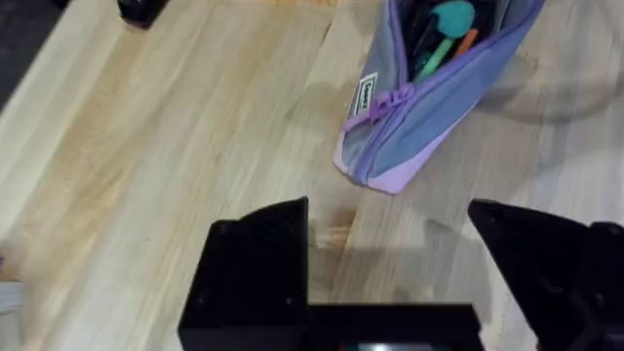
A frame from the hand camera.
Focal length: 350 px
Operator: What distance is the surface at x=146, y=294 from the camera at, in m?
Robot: about 0.322 meters
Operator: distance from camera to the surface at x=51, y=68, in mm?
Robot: about 408 millimeters
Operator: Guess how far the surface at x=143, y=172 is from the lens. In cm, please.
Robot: about 35.8 centimeters
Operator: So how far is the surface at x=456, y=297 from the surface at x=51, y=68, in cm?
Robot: about 49.0 centimeters
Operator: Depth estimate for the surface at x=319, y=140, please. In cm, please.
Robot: about 34.8 centimeters
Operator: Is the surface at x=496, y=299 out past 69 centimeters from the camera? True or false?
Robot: false
